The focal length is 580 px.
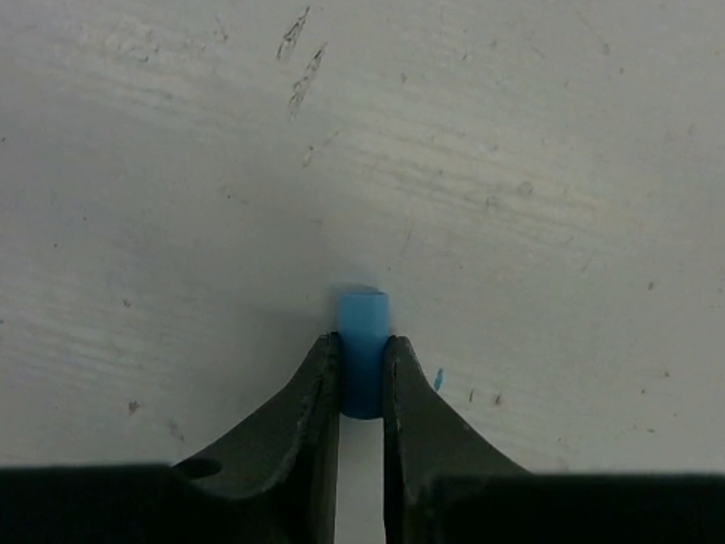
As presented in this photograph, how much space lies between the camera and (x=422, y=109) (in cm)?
14.5

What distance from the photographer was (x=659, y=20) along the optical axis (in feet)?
0.482

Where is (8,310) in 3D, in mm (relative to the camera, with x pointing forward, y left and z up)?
(143, 83, -9)

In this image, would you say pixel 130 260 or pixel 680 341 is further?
pixel 680 341

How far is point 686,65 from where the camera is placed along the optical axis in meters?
0.150

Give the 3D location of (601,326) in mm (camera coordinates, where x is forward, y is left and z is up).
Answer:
(160, -68, -15)

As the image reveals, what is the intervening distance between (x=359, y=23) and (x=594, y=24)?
0.202 ft

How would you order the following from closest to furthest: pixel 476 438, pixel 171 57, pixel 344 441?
pixel 476 438, pixel 171 57, pixel 344 441

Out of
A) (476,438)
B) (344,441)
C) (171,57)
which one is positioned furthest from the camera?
(344,441)

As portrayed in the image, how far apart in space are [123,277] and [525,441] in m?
0.115

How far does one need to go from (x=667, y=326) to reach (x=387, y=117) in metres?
0.100

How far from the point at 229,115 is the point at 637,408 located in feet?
0.456

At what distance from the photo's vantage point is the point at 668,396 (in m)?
0.167

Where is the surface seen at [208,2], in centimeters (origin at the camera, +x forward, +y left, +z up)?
(13.5, 3.6, 6.3)

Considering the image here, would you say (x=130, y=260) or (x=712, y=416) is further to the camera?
(x=712, y=416)

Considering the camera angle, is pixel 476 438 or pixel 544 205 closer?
pixel 476 438

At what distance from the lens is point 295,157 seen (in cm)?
14.3

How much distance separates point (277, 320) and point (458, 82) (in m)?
0.076

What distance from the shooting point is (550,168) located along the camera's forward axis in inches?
5.93

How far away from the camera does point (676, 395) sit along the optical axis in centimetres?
16.7

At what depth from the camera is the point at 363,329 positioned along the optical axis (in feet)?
0.468

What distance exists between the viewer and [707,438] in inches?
6.74

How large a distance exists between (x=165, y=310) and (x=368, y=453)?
0.213 feet
